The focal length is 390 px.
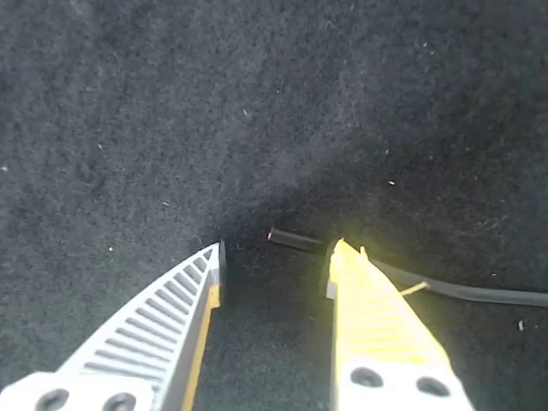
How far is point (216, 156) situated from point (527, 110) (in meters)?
0.084

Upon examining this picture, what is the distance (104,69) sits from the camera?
0.102m

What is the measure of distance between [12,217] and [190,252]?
5.2 cm

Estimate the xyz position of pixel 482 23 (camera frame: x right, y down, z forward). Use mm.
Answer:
(55, -44, 98)

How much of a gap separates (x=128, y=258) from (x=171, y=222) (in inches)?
0.68

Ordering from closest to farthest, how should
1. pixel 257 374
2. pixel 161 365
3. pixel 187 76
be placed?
pixel 161 365, pixel 187 76, pixel 257 374

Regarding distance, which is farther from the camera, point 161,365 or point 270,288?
point 270,288

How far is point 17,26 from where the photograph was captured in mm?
100

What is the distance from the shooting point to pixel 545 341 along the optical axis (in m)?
0.120

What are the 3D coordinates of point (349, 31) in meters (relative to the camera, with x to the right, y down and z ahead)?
(0.022, -0.043, 0.099)

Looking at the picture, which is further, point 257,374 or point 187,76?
point 257,374

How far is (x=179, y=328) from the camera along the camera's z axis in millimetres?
82

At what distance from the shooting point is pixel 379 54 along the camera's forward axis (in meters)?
0.100

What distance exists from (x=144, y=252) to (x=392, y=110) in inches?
3.14

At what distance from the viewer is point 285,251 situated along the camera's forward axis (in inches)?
4.46

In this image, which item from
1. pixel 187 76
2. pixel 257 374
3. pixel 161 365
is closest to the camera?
pixel 161 365

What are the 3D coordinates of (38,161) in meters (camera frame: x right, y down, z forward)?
(-0.062, -0.011, 0.108)

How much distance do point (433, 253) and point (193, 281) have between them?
68 mm

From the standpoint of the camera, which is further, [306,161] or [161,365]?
[306,161]

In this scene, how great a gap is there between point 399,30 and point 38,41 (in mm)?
92

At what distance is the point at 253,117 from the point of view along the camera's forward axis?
104 mm

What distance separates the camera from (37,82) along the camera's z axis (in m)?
0.103

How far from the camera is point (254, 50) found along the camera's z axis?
100 millimetres
